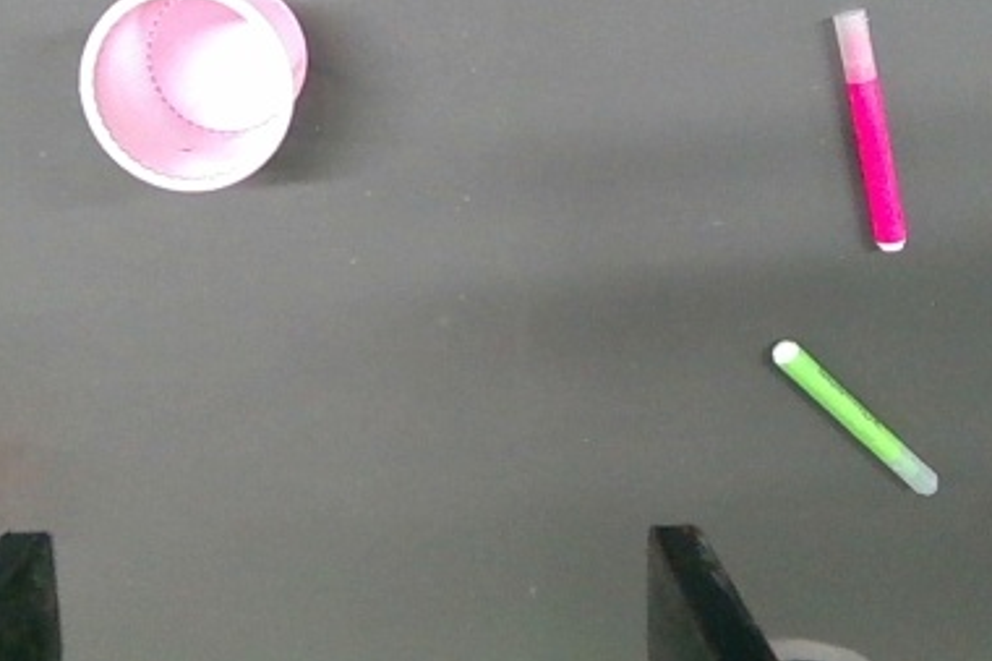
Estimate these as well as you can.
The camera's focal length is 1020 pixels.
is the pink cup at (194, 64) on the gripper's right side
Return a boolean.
False
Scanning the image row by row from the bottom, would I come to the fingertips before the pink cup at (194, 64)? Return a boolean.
True.
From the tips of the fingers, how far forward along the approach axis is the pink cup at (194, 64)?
0.364 m.
